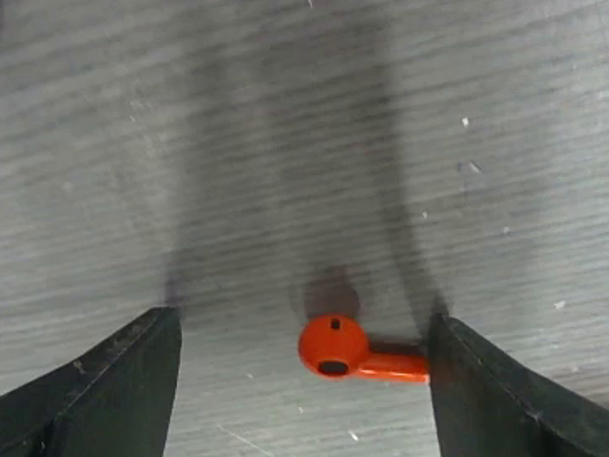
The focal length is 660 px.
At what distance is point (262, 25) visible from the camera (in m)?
0.12

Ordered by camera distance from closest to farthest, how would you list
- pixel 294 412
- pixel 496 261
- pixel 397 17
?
pixel 397 17 → pixel 496 261 → pixel 294 412

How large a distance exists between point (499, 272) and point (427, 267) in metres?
0.02

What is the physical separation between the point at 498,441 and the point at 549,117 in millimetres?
64

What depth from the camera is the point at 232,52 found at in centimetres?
12.5

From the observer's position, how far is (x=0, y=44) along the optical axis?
0.415 ft

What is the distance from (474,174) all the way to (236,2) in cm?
5.7

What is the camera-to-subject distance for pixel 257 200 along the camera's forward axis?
138 mm

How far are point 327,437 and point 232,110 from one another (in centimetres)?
8.8

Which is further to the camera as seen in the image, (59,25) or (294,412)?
(294,412)

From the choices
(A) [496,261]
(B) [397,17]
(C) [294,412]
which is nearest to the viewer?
(B) [397,17]

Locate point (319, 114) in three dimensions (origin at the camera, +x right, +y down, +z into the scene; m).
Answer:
(0.003, -0.022, 0.129)

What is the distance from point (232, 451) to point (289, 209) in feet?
0.24

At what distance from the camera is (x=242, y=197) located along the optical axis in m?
0.14

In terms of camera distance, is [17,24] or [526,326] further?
[526,326]

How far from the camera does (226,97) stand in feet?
0.42

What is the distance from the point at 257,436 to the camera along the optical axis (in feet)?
0.55

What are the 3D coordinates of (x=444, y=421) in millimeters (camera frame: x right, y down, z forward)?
(28, 39, 131)

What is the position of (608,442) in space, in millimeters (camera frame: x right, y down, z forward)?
(36, 25, 75)

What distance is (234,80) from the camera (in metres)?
0.13

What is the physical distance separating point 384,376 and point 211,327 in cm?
4.2

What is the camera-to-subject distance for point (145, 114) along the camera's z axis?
131 millimetres

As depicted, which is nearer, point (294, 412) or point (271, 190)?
point (271, 190)
